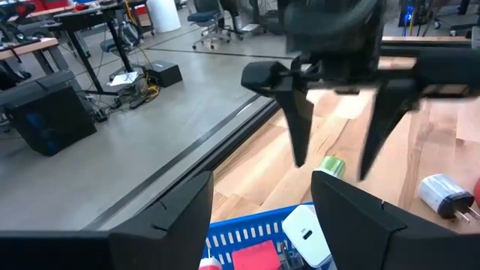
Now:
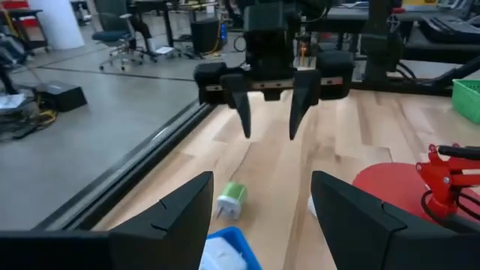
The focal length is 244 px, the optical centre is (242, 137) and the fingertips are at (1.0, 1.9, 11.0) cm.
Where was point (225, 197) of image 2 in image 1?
[322, 170]
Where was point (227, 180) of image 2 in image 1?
[323, 154]
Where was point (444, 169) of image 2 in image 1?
out of view
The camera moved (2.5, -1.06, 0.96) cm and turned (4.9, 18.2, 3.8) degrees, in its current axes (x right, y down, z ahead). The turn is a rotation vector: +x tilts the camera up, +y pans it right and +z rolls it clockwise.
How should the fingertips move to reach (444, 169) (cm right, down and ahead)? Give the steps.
In image 1: out of view, so can't triangulate
Estimated depth ≈ 23.4 cm
Right of the camera ≈ 19.7 cm
Down from the camera ≈ 3.2 cm
From the fingertips = (right, down, depth) − fingertips = (19.7, 3.2, 23.4) − (1.0, 1.9, 11.0) = (18.7, 1.3, 12.4) cm
Between the fingers? no
